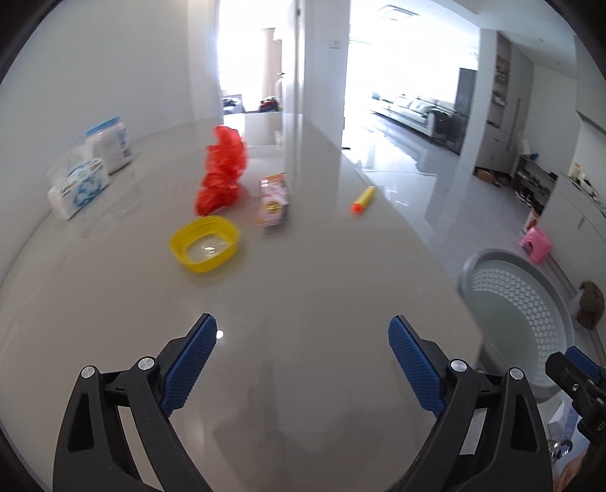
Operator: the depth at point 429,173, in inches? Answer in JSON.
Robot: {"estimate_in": 96.0}
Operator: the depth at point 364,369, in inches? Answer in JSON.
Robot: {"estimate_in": 6.2}
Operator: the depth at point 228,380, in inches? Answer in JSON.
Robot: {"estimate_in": 5.8}
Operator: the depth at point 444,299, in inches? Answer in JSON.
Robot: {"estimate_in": 8.0}
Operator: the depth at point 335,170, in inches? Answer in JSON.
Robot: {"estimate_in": 16.3}
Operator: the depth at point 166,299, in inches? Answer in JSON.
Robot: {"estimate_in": 7.7}
